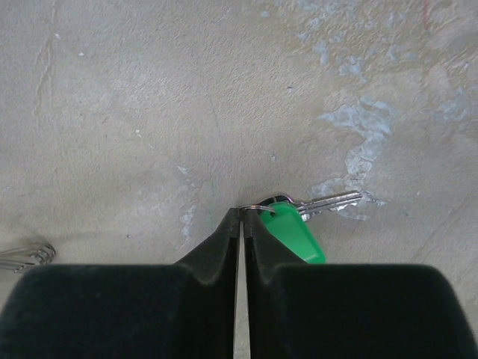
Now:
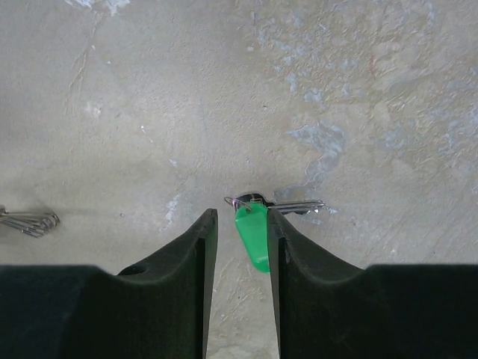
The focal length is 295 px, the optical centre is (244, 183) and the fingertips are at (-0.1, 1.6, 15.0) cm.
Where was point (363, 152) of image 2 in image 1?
[416, 130]
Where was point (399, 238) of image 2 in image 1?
[460, 224]
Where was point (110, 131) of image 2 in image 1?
[99, 140]
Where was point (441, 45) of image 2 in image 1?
out of view
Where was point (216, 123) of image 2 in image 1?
[229, 116]
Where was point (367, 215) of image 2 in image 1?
[421, 203]
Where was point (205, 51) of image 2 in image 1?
[205, 24]
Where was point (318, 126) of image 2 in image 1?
[358, 105]
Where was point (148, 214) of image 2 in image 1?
[160, 232]
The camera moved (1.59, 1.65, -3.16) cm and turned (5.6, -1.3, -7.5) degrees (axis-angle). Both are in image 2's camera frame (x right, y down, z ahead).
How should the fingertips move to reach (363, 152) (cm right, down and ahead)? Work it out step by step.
In image 1: (416, 130)
Lens distortion: small
With the camera's turn undone = (416, 130) rotated by (-5.6, 1.3, 7.5) degrees = (427, 182)
Shift in x = 427 − 363 = 64 px
Pixels from centre = 427 − 244 = 183 px
Depth = (focal length × move right − pixels from centre × move ahead) ÷ shift = (295 × 1.59 − 183 × (-3.16)) ÷ 64 = (469.05 − (-578.28)) ÷ 64 = 1047.33 ÷ 64 = 16.4 cm
Right of the camera = (x − centre x) × depth ÷ focal length = (363 − 244) × 16.4 ÷ 295 = 6.6 cm
Down from the camera = (y − centre y) × depth ÷ focal length = (152 − 183) × 16.4 ÷ 295 = -1.7 cm
From the fingertips = (right, down, depth) − fingertips = (6.6, -1.7, 16.4) − (-0.1, 1.6, 15.0) = (6.7, -3.3, 1.4) cm
Between the fingers? no
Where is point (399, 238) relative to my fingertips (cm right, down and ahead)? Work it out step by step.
In image 1: (460, 224)
Lens distortion: small
With the camera's turn undone = (460, 224) rotated by (-5.6, 1.3, 7.5) degrees = (466, 285)
Shift in x = 466 − 399 = 67 px
Pixels from centre = 466 − 244 = 222 px
Depth = (focal length × move right − pixels from centre × move ahead) ÷ shift = (295 × 1.59 − 222 × (-3.16)) ÷ 67 = (469.05 − (-701.52)) ÷ 67 = 1170.57 ÷ 67 = 17.5 cm
Right of the camera ≈ 9.4 cm
Down from the camera ≈ 3.3 cm
From the fingertips = (right, down, depth) − fingertips = (9.4, 3.3, 17.5) − (-0.1, 1.6, 15.0) = (9.5, 1.7, 2.5) cm
Between the fingers? no
